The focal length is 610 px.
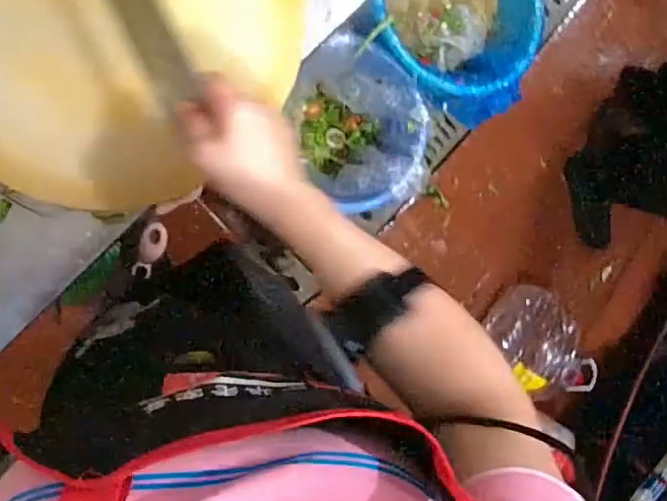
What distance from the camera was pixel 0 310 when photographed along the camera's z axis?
51.7 centimetres

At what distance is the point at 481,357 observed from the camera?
15.24 inches

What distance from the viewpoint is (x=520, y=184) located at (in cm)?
156.8

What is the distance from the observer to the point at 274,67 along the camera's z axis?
1.671 feet

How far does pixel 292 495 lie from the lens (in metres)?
0.262

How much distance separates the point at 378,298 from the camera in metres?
0.405

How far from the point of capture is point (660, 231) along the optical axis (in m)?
1.601

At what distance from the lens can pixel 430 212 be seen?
4.839 feet
